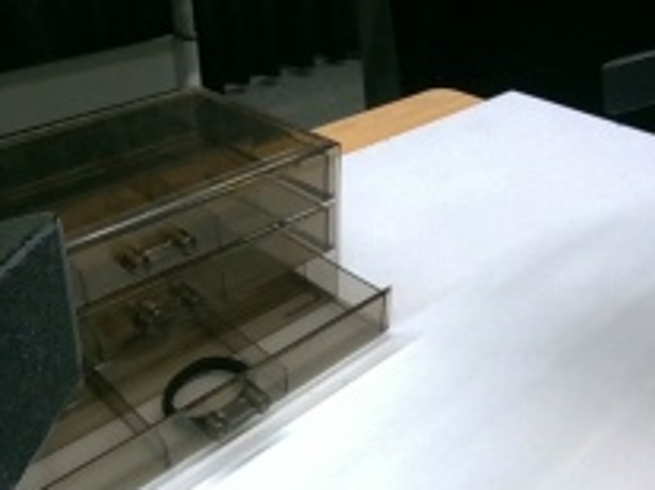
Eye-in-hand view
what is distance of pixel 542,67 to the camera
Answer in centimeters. 114.8 cm
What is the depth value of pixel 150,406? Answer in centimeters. 34.6 cm
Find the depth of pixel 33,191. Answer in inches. 15.2 in
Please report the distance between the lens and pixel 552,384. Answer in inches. 14.4 in
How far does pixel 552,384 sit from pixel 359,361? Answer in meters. 0.105 m
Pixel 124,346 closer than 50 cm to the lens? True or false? True
